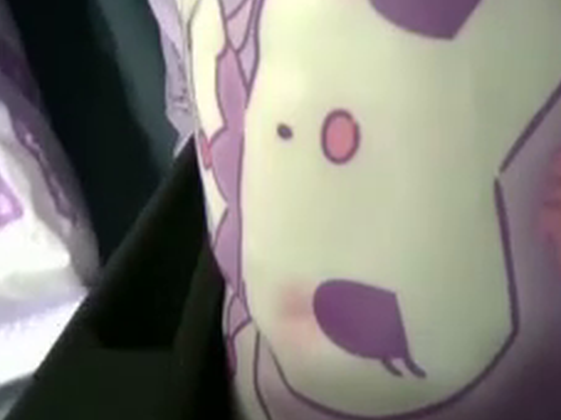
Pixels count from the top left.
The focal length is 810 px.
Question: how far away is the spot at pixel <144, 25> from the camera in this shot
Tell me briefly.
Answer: 10.1 inches or so.

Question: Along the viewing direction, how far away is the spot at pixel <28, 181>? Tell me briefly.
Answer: Depth: 5.8 inches.

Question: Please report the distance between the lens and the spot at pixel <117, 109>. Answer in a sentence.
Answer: It's about 9.9 inches away.

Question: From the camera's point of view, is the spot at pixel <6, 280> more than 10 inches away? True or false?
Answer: False

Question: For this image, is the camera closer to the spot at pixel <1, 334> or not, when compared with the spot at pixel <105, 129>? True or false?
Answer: True

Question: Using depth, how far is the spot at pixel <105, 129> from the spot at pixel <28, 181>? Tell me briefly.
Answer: Approximately 4.2 inches.

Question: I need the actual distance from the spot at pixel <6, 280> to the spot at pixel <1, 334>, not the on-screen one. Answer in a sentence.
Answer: That's roughly 0.7 inches.

